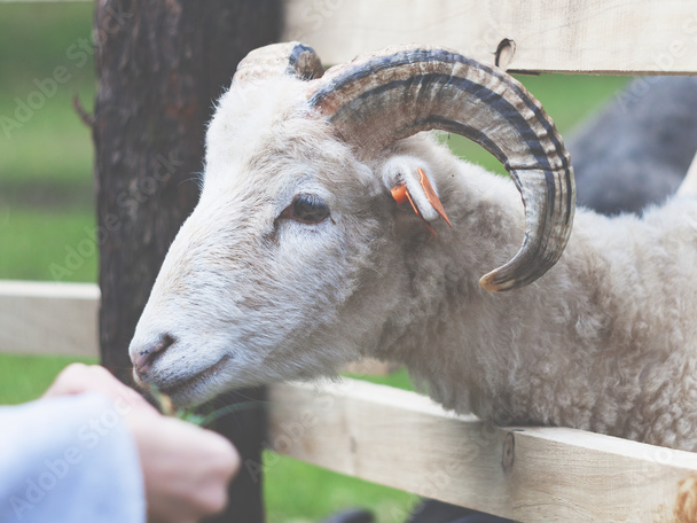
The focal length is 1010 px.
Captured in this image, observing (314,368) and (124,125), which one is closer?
(314,368)

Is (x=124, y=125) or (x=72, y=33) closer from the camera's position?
(x=124, y=125)

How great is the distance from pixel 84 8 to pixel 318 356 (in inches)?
779

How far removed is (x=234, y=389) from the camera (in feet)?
8.35

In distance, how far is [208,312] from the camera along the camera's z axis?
2.42 metres

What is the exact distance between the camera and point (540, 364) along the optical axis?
2.57m

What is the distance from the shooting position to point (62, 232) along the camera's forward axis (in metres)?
10.0

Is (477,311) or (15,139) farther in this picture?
(15,139)

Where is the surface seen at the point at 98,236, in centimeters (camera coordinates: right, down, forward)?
(-80, -8, 324)

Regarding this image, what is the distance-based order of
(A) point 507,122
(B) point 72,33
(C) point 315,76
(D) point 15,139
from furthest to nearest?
1. (B) point 72,33
2. (D) point 15,139
3. (C) point 315,76
4. (A) point 507,122

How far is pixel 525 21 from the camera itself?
250 centimetres

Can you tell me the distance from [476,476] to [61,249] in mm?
7440

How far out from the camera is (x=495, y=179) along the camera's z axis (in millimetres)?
2797

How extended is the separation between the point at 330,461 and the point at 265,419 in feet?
1.03

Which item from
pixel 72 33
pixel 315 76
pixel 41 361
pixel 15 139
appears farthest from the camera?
pixel 72 33

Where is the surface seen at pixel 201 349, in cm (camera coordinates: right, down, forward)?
(-35, 21, 241)

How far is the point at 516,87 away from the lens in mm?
2305

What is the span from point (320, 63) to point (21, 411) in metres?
1.81

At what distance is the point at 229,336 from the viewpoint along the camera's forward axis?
2443mm

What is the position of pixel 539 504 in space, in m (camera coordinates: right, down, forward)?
(0.46, 0.59, 2.44)

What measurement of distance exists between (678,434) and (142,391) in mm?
1378

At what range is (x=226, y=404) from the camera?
318 centimetres

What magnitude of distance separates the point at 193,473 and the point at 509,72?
1.58m
